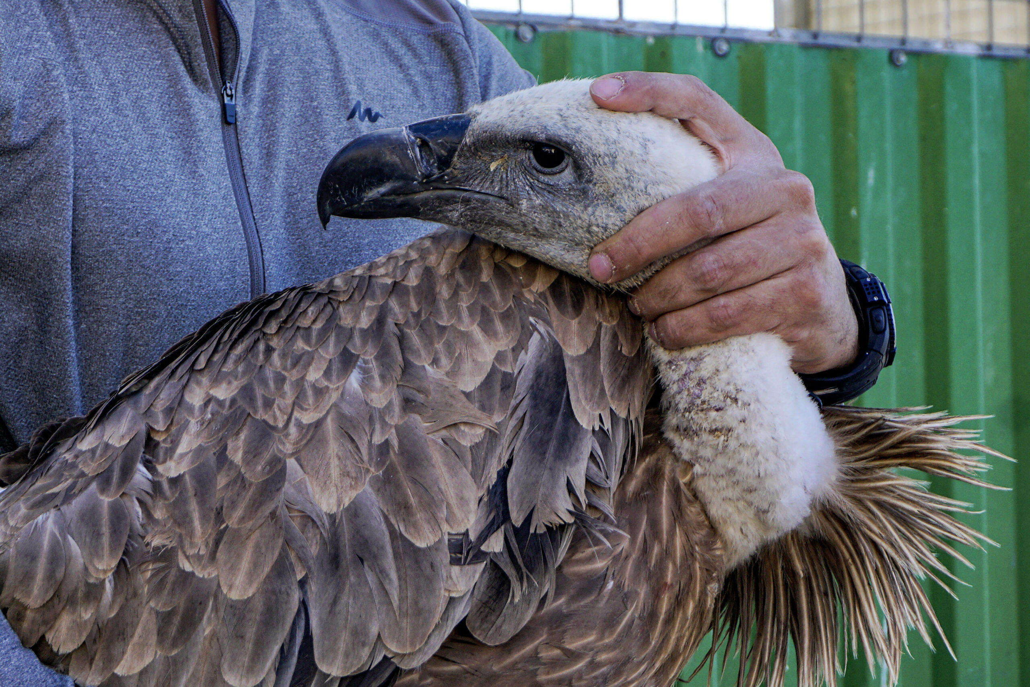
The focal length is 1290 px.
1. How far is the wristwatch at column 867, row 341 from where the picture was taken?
Approx. 20.5 inches
